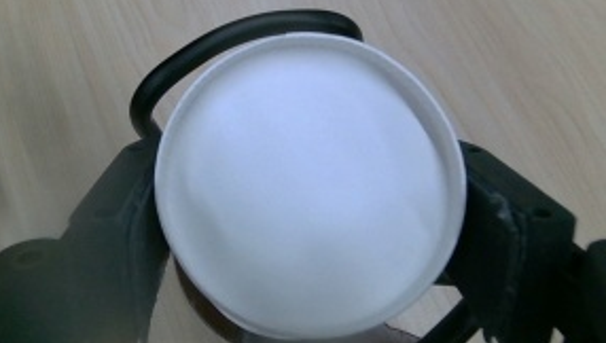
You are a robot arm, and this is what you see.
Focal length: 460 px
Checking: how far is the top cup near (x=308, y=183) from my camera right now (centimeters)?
Somewhere near 8.0 cm.

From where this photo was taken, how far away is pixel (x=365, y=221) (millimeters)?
80 mm.

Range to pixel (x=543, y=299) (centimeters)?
That's 7.7 cm.

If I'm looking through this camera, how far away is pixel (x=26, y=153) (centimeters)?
23.1 cm from the camera.

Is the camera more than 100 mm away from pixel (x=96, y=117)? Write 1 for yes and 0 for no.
1

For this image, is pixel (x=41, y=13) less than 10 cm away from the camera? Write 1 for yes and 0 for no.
0

